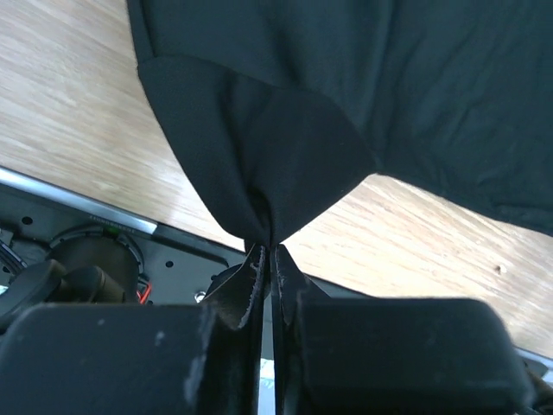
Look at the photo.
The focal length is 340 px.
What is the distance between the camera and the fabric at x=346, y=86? 26.2 cm
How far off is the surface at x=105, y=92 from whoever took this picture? 21.8 cm
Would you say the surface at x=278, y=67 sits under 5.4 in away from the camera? no
